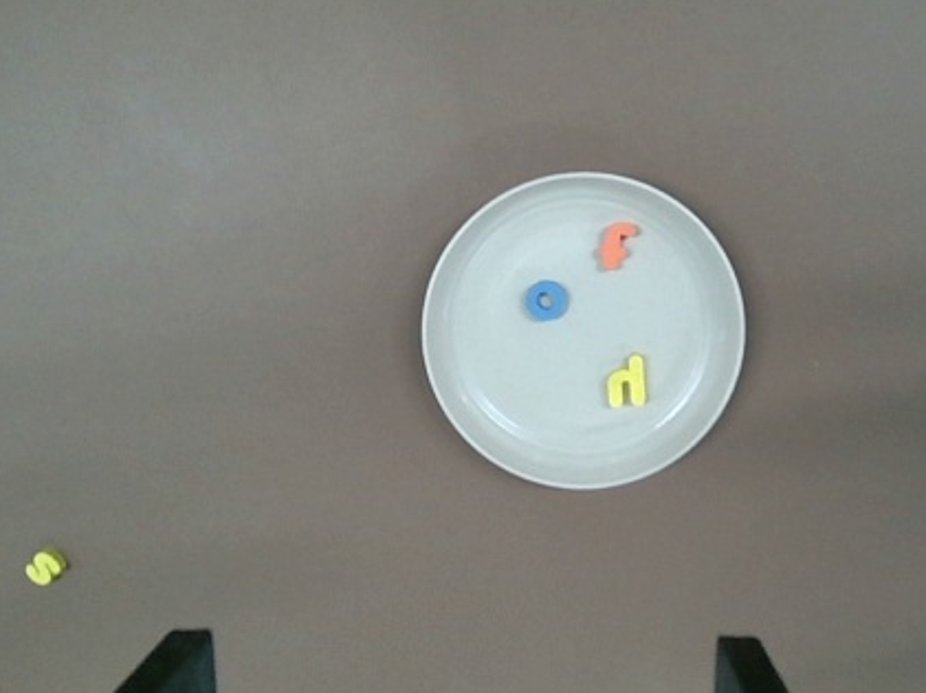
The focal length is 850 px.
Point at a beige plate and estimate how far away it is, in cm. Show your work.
Pixel: (520, 403)
Edges: (470, 217), (696, 443)
Size in the image = √((696 − 470)² + (443 − 217)²) = 320 px
Real size ≈ 19.9 cm
Depth = focal length × real size / size in the image = 850 × 19.9 / 320 = 52.9 cm
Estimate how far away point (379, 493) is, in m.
0.58
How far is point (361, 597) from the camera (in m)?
0.60
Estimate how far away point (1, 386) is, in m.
0.58
